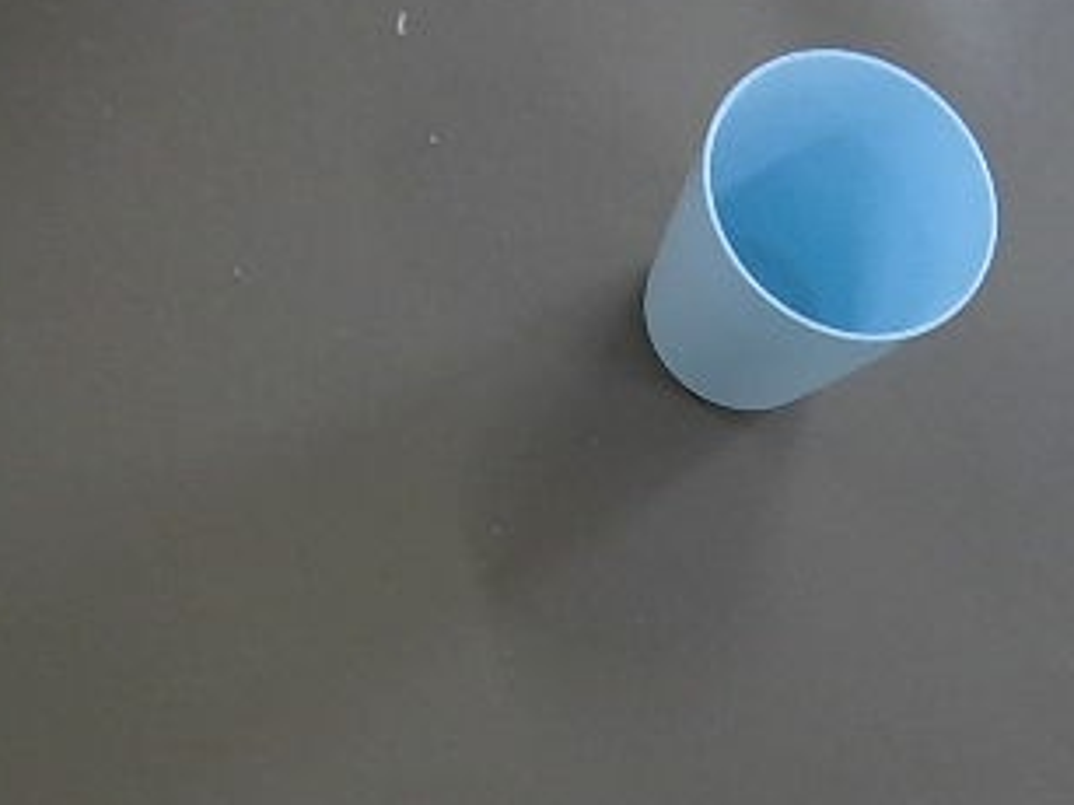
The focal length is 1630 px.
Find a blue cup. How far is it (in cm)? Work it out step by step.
Position in the image: (830, 232)
Endpoints: (761, 407), (900, 71)
Span in the image = √((900 - 761)² + (407 - 71)²) = 364 px
Real span ≈ 9.3 cm
Depth = focal length · real span / span in the image = 1630 · 9.3 / 364 = 41.6 cm
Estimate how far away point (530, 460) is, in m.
0.436
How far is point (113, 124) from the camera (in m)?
0.427
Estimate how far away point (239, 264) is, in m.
0.427
